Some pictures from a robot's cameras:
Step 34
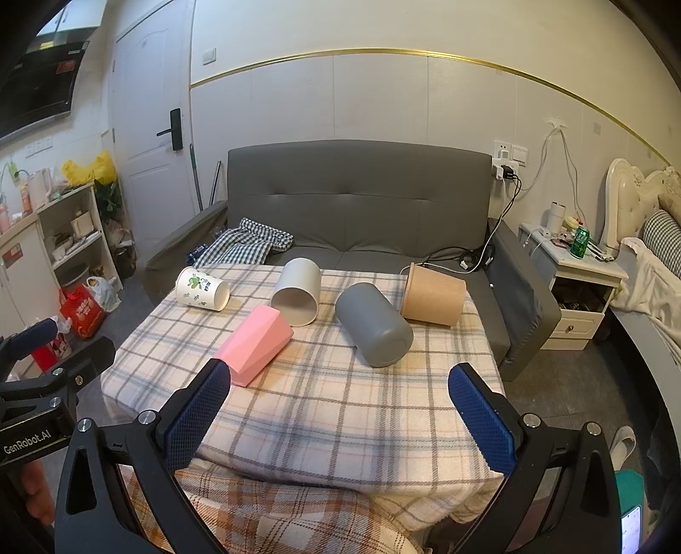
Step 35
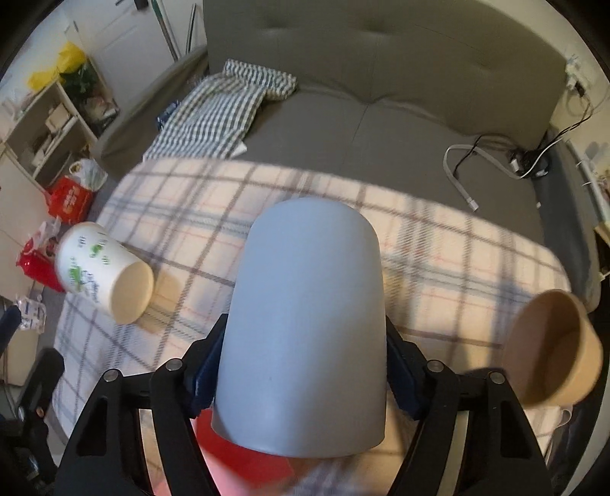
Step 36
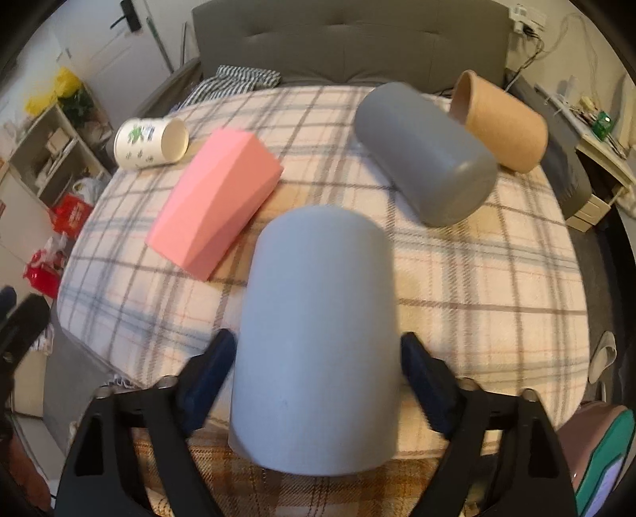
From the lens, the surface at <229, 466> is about 0.108 meters away.
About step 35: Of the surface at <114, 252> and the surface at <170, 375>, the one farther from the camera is the surface at <114, 252>.
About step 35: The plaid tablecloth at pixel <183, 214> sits 0.199 meters from the camera.
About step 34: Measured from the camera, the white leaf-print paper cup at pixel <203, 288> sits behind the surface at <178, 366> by 0.080 meters.
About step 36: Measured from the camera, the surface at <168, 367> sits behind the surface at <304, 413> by 0.074 meters.
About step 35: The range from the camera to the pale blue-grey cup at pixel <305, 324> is 0.075 meters.
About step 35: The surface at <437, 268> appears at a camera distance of 0.164 meters.
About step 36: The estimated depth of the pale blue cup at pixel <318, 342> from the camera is 0.075 meters.
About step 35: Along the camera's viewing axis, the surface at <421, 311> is 0.153 meters out.
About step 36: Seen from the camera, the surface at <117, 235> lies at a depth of 0.201 meters.
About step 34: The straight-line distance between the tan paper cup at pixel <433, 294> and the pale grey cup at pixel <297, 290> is 0.195 meters.
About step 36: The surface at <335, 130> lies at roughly 0.226 meters from the camera.
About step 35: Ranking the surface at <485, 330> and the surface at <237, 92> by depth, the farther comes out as the surface at <237, 92>.
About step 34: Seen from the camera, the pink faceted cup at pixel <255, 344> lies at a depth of 0.291 meters.
